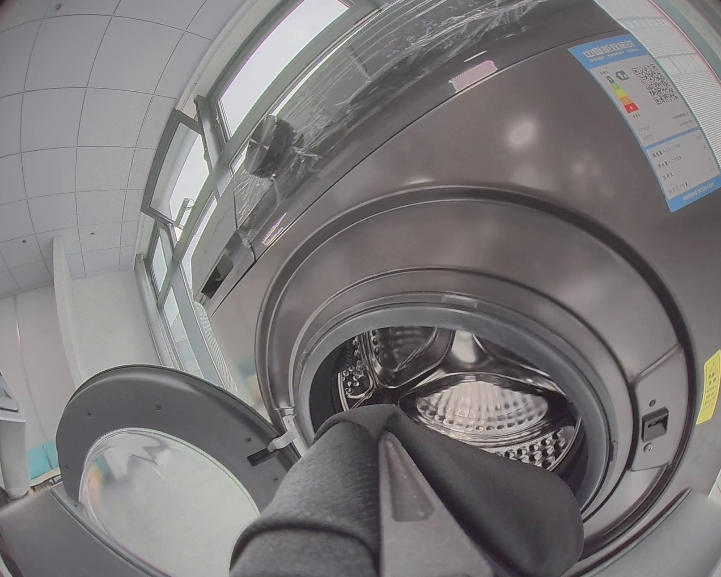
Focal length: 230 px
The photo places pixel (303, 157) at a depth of 17.2 cm.
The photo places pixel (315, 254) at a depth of 19.8 cm.
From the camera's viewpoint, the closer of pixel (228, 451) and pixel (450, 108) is pixel (450, 108).
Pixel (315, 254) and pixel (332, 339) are 7.6 cm apart.
